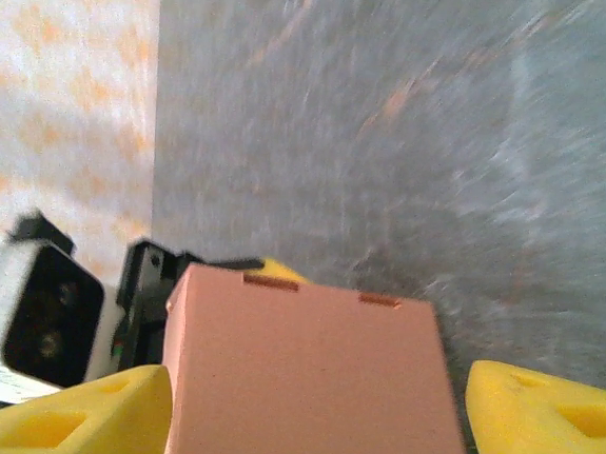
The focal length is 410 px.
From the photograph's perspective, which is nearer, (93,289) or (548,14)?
(548,14)

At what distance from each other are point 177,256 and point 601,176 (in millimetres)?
189

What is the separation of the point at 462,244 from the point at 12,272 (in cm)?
15.6

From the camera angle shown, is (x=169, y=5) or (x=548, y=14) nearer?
(x=548, y=14)

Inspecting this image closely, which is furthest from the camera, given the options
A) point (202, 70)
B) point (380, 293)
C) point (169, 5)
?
point (169, 5)

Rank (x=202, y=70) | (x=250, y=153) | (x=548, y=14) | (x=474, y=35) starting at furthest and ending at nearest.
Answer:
(x=202, y=70), (x=250, y=153), (x=474, y=35), (x=548, y=14)

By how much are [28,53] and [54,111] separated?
7.9 cm

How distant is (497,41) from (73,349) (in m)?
0.19

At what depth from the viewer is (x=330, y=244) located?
0.781 feet

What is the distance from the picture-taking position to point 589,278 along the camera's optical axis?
0.12m

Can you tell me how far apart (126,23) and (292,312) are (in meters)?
0.64

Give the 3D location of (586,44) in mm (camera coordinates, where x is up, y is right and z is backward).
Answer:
(55, 85, -119)

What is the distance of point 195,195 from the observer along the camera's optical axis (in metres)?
0.47

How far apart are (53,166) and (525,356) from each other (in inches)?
26.62

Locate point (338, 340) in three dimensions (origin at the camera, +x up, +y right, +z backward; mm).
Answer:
(-39, 12, -140)

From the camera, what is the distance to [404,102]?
185 mm

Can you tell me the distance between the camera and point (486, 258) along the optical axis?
15.0cm

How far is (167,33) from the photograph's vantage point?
57.5 centimetres

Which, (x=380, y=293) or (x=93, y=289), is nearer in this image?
(x=93, y=289)

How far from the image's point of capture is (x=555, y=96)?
0.417ft

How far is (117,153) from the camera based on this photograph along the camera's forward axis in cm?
66.2

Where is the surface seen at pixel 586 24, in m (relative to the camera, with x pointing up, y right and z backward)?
(0.061, 0.085, -0.119)

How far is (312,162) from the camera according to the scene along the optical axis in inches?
9.99
